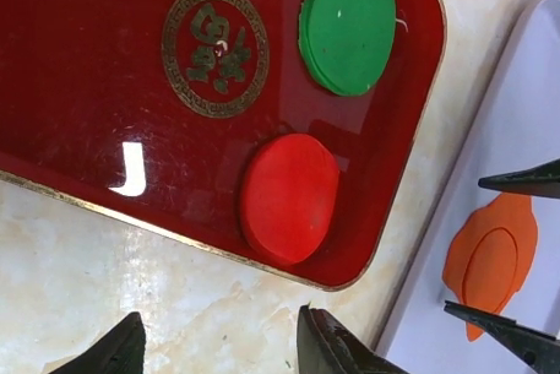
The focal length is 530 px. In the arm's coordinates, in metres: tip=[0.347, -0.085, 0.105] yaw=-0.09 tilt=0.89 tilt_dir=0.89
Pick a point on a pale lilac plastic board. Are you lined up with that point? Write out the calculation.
Pale lilac plastic board: at (550, 112)
Going straight down, the gripper lands at: (109, 270)
Gap right in the picture ≈ 0.352 m
Gap up in the picture ≈ 0.084 m
Picture right, in the arm's axes = (cos(yaw), sin(yaw)) = (cos(-0.09), sin(-0.09)) = (0.996, -0.090)
Picture up, in the arm's axes = (-sin(yaw), cos(yaw)) = (0.090, 0.996)
Move = gap right × picture right + gap up × picture up = 0.352 × (0.996, -0.090) + 0.084 × (0.090, 0.996) = (0.358, 0.052) m
New position = tip + move = (0.347, -0.085) + (0.358, 0.052) = (0.705, -0.033) m
Length of the move = √(0.358² + 0.052²) = 0.362 m
Lined up (within 0.02 m)? 0.362 ≥ 0.02, so no
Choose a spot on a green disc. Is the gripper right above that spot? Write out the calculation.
Green disc: at (348, 21)
Going straight down, the gripper lands at: (109, 270)
Gap right in the picture ≈ 0.120 m
Gap up in the picture ≈ 0.113 m
Picture right, in the arm's axes = (cos(yaw), sin(yaw)) = (cos(-0.09), sin(-0.09)) = (0.996, -0.090)
Picture up, in the arm's axes = (-sin(yaw), cos(yaw)) = (0.090, 0.996)
Move = gap right × picture right + gap up × picture up = 0.120 × (0.996, -0.090) + 0.113 × (0.090, 0.996) = (0.130, 0.102) m
New position = tip + move = (0.347, -0.085) + (0.130, 0.102) = (0.477, 0.017) m
Length of the move = √(0.130² + 0.102²) = 0.165 m
Lined up (within 0.02 m)? 0.165 ≥ 0.02, so no
